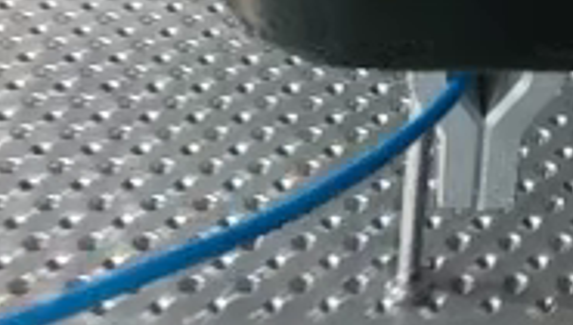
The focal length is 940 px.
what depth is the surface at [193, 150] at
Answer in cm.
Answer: about 40.5 centimeters
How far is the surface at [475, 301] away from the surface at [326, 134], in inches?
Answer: about 4.1 inches
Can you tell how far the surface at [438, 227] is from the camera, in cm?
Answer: about 36.5 centimeters
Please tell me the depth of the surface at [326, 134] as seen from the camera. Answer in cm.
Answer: about 40.5 centimeters
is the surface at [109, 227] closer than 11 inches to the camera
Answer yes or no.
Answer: no
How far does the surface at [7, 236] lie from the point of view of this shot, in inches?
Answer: about 14.7 inches
